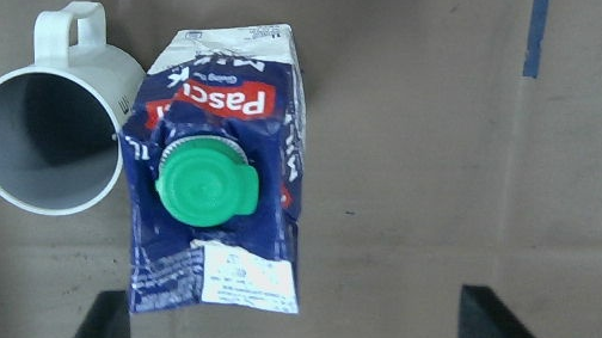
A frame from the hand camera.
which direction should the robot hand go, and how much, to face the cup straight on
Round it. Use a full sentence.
In the wrist camera view, aligning the jaws with the cup takes a move of 0.14 m to the left and 0.02 m up.
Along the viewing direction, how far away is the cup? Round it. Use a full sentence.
The z-distance from the camera to the cup is 0.35 m.
